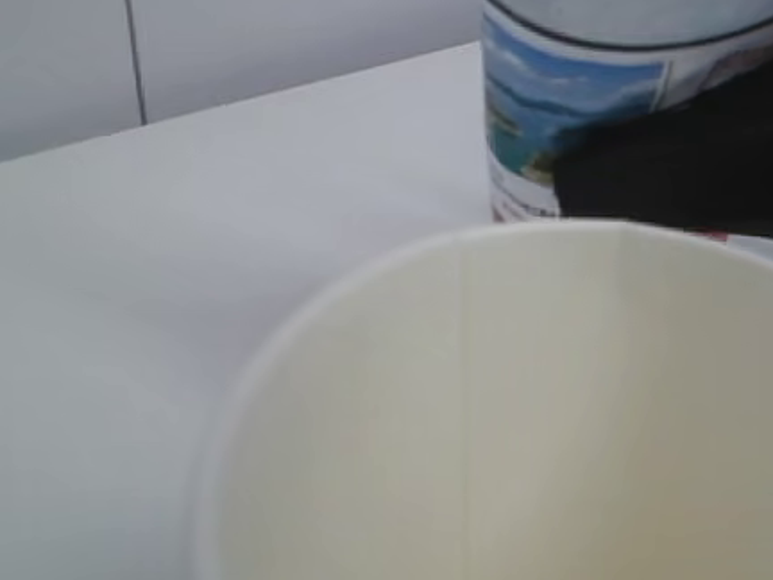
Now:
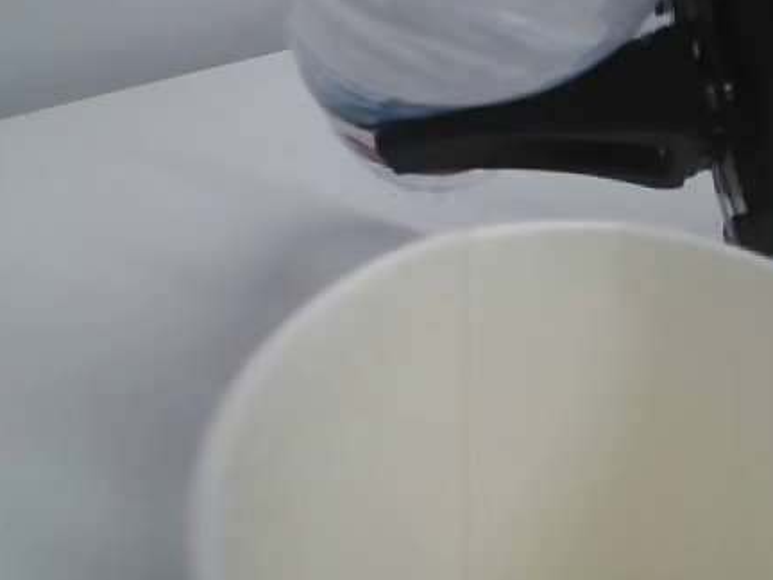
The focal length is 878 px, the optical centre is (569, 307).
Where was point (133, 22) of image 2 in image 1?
[273, 34]
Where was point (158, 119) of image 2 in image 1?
[299, 125]
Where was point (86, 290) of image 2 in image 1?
[258, 284]
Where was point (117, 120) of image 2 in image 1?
[262, 126]
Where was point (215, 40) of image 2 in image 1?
[343, 51]
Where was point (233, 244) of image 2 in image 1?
[382, 244]
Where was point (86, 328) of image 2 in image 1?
[263, 319]
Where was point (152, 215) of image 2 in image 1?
[307, 216]
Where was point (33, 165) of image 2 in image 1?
[194, 167]
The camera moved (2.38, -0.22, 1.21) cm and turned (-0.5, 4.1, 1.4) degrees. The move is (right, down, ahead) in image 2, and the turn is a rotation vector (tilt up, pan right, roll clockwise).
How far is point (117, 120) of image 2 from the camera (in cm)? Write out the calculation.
Match in image 1: (262, 126)
Lens distortion: small
With the camera's turn undone = (262, 126) rotated by (0.5, -4.1, -1.4) degrees = (184, 121)
Disparity in x = 184 - 117 = 67 px
Pixels from centre = 184 - 569 = -385 px
Depth = (focal length * move right - pixels from centre * move ahead) / disparity = (878 * 2.38 - (-385) * 1.21) / 67 = (2089.64 - (-465.85)) / 67 = 2555.49 / 67 = 38.1 cm
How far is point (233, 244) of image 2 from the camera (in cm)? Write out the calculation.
Match in image 1: (382, 244)
Lens distortion: small
With the camera's turn undone = (382, 244) rotated by (0.5, -4.1, -1.4) degrees = (313, 241)
Disparity in x = 313 - 233 = 80 px
Pixels from centre = 313 - 569 = -256 px
Depth = (focal length * move right - pixels from centre * move ahead) / disparity = (878 * 2.38 - (-256) * 1.21) / 80 = (2089.64 - (-309.76)) / 80 = 2399.4 / 80 = 30.0 cm
